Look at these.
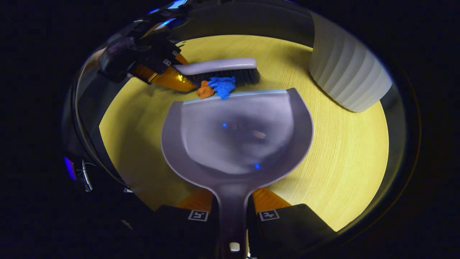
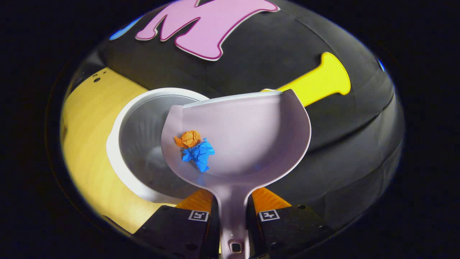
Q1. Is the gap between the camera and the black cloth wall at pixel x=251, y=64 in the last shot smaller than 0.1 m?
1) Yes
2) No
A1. 2

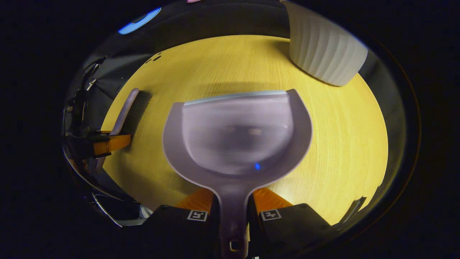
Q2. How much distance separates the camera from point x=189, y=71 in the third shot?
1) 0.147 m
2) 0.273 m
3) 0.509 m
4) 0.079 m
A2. 2

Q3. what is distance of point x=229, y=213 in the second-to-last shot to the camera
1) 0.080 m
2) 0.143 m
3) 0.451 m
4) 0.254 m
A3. 1

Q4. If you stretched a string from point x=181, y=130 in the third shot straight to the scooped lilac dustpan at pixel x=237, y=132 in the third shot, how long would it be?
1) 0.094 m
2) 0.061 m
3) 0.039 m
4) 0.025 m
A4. 1

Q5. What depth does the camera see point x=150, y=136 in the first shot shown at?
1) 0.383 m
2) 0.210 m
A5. 2

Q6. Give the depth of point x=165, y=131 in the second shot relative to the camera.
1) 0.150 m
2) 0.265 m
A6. 1

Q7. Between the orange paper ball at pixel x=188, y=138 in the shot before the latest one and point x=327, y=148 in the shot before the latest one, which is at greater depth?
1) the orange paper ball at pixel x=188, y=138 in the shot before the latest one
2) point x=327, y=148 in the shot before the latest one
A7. 2

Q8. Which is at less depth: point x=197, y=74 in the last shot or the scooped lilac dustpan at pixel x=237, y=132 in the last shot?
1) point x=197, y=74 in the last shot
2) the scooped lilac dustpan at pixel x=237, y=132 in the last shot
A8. 2

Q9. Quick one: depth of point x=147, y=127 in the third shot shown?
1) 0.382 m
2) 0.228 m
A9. 2

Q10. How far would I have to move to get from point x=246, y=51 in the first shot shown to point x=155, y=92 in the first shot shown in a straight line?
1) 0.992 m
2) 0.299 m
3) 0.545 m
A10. 2

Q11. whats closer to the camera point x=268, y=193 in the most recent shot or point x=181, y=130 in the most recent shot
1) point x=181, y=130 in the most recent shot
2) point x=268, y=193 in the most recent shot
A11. 2

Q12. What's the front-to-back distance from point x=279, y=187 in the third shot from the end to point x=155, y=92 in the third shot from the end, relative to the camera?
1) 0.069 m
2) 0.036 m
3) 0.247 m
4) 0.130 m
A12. 4

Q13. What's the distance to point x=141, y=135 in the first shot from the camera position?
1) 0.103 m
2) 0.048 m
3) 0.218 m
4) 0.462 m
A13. 3

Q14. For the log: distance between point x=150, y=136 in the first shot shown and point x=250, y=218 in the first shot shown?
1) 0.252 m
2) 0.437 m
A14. 1

